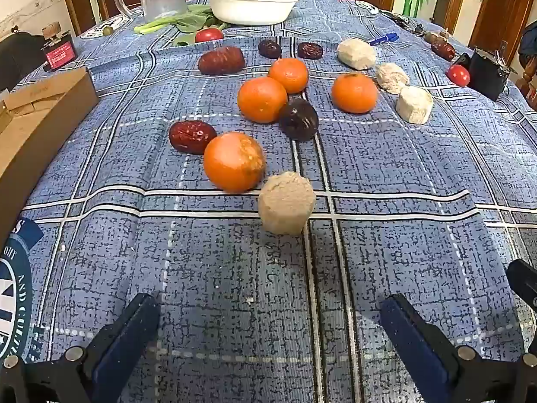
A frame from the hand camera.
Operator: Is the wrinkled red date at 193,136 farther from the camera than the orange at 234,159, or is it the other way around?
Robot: Looks like the wrinkled red date.
